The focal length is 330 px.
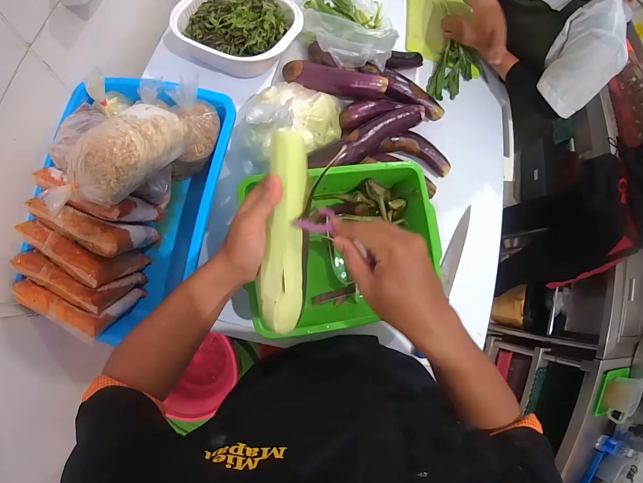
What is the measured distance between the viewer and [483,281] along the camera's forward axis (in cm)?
61.4

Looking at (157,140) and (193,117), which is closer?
(157,140)

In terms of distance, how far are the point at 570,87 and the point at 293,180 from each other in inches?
24.84

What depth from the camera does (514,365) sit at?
4.245ft

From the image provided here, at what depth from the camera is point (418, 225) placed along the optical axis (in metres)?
0.52

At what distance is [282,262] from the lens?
354mm

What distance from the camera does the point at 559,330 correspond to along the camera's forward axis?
3.789ft

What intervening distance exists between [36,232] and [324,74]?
0.55 m

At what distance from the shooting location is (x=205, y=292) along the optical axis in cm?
34.9

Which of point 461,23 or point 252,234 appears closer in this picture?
point 252,234

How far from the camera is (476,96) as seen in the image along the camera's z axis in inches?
26.40

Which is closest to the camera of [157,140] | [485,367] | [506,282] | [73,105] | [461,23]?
[485,367]

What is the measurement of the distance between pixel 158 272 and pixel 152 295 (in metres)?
0.04

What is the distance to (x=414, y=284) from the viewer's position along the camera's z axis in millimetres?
290

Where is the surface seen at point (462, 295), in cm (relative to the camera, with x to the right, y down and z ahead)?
(27.8, 11.0, 59.9)

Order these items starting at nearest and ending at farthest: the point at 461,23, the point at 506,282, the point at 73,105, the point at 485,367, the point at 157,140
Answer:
the point at 485,367
the point at 157,140
the point at 73,105
the point at 461,23
the point at 506,282

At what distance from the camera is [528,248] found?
3.993ft

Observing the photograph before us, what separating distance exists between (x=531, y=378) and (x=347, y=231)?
131.5 cm

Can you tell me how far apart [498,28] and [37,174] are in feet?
2.72

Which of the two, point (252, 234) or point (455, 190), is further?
point (455, 190)

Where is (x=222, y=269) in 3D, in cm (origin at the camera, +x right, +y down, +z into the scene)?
(-10.8, 3.1, 34.5)

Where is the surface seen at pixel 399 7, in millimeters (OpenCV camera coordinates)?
(214, -601, 672)

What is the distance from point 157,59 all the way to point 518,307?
1639mm
